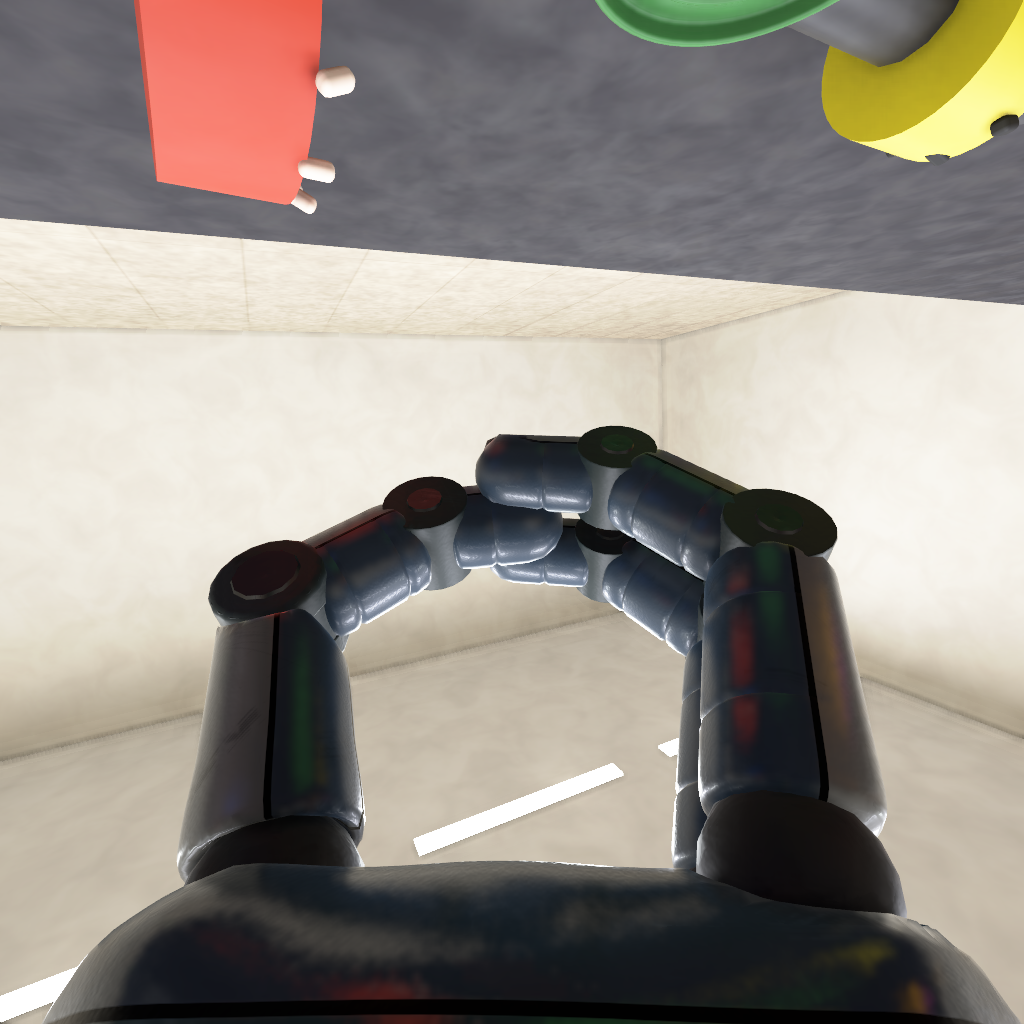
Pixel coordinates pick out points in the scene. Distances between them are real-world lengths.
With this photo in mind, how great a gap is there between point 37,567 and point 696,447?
6251 millimetres

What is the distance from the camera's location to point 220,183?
155mm

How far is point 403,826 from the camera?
10.546 ft

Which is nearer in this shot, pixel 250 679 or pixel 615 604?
pixel 250 679

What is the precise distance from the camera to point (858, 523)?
4.542 meters

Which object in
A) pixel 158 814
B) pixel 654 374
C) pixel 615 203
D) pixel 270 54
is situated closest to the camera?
pixel 270 54

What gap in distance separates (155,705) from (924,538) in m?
6.435

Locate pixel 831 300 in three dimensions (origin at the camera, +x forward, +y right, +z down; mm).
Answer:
(4525, 2717, -1798)

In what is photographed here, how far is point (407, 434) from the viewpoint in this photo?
17.227 ft

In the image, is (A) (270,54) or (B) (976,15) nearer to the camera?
(A) (270,54)

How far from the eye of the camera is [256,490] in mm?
4732

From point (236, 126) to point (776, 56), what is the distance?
27.3 centimetres

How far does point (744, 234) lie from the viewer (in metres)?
0.523

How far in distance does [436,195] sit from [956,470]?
4764 millimetres

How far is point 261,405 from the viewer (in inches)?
183.99

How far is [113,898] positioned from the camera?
282.0 cm

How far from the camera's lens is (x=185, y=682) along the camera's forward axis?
4.663 meters

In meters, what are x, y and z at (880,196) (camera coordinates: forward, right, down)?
(0.449, 0.311, -0.266)

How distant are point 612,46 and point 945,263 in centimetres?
66.6

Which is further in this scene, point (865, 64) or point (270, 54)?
point (865, 64)

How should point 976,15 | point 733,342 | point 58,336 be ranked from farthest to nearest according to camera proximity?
point 733,342 → point 58,336 → point 976,15

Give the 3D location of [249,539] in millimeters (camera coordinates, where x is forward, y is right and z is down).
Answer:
(4753, -2345, 246)

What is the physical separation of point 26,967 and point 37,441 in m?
3.373
